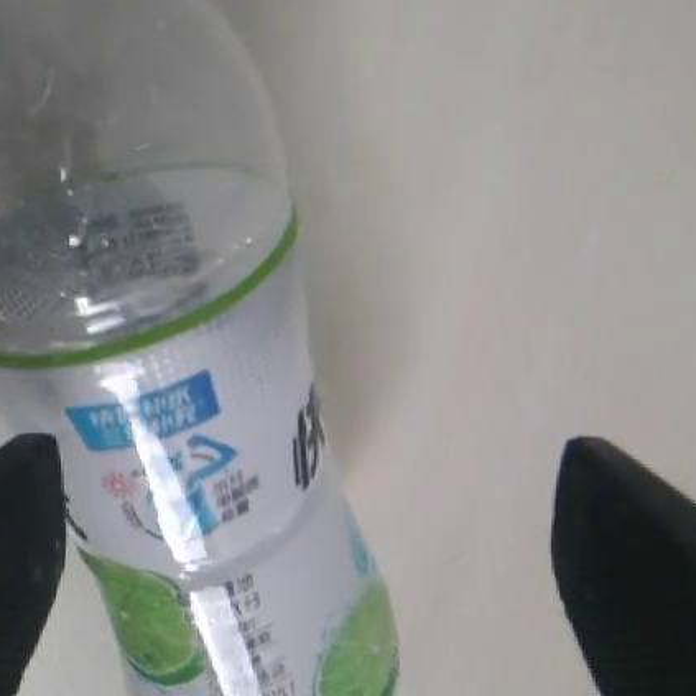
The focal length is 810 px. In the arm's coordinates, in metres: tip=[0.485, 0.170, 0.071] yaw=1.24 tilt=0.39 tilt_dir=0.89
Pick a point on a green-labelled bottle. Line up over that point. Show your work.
Green-labelled bottle: at (180, 400)
Spot straight below the gripper: (260, 392)
Offset right in the picture ~ -0.015 m
Offset up in the picture ~ 0.004 m
Picture right, in the arm's axes = (cos(yaw), sin(yaw)) = (cos(1.24), sin(1.24)) = (0.325, 0.946)
Picture up, in the arm's axes = (-sin(yaw), cos(yaw)) = (-0.946, 0.325)
Move = offset right * picture right + offset up * picture up = -0.015 * (0.325, 0.946) + 0.004 * (-0.946, 0.325) = (-0.009, -0.013) m
New position = tip + move = (0.485, 0.170) + (-0.009, -0.013) = (0.476, 0.157) m
Distance to move = sqrt((-0.009)**2 + (-0.013)**2) = 0.016 m
Lined up to begin with (within 0.02 m)? 0.016 < 0.02, so yes
